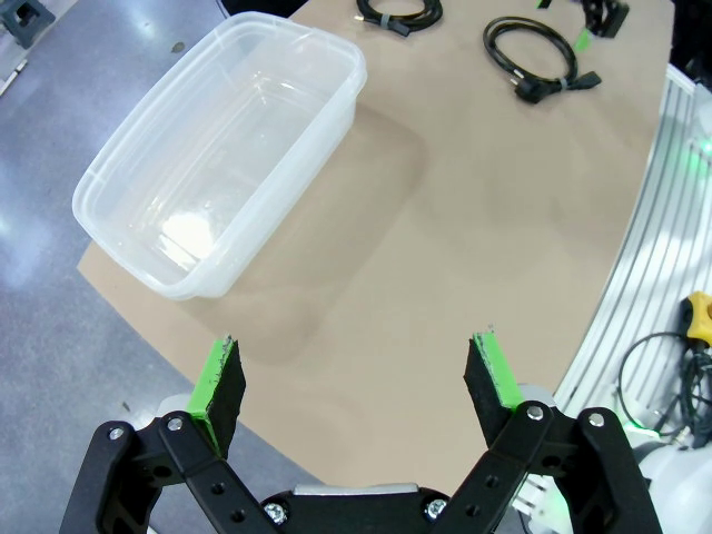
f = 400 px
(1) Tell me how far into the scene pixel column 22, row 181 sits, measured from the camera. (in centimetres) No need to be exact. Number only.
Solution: 158
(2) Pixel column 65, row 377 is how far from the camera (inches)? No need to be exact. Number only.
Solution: 53
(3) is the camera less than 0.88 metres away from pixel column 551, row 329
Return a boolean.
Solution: true
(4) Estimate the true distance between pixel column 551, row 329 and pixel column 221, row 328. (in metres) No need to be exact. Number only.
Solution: 0.38
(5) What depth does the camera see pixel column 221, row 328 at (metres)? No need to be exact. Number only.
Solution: 0.44
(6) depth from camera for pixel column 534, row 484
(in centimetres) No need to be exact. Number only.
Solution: 51
